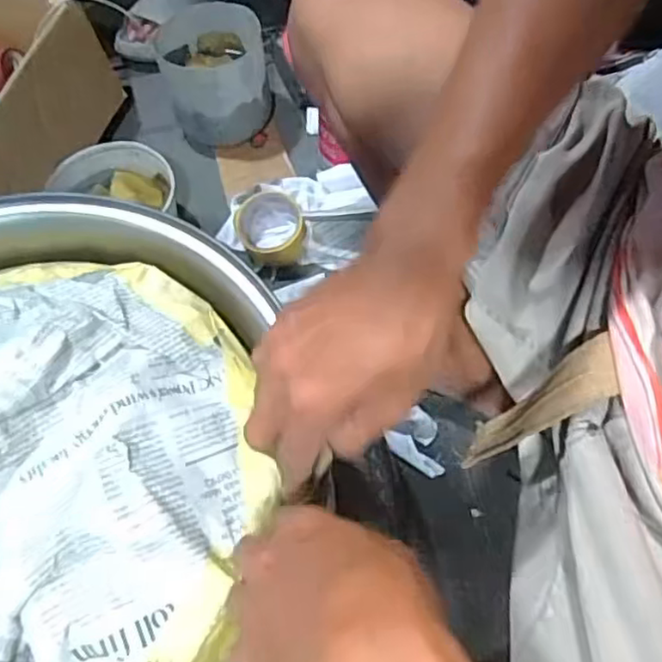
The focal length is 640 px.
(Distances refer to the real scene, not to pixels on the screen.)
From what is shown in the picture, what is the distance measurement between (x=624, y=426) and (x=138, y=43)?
95.5cm

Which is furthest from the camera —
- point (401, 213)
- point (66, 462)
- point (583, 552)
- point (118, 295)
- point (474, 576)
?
point (474, 576)

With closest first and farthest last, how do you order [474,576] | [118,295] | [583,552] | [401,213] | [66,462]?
1. [401,213]
2. [583,552]
3. [66,462]
4. [118,295]
5. [474,576]

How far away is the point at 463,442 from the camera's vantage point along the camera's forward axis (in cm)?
73.0

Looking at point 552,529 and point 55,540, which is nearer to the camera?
point 55,540

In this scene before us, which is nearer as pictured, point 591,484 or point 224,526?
point 591,484

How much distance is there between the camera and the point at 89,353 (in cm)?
43.5

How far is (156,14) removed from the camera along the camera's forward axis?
3.260 feet

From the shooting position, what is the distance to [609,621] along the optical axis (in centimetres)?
33.0

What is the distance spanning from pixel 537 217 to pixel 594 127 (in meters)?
0.07

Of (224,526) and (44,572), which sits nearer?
(44,572)

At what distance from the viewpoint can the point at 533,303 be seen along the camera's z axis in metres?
0.48

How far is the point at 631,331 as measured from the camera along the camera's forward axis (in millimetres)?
379

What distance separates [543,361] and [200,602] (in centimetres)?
29.6

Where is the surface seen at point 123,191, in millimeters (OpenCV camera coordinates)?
(-277, -188, 830)

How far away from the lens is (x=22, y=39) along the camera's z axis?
860mm

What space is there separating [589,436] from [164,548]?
0.25m

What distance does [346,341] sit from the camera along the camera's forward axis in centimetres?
31.9

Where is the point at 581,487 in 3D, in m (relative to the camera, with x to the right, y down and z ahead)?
(0.136, 0.083, 0.369)

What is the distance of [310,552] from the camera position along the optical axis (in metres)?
0.28

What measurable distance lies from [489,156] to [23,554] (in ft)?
1.08

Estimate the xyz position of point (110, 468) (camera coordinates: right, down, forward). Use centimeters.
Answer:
(-13.0, 8.0, 38.3)

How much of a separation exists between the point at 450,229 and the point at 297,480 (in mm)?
168
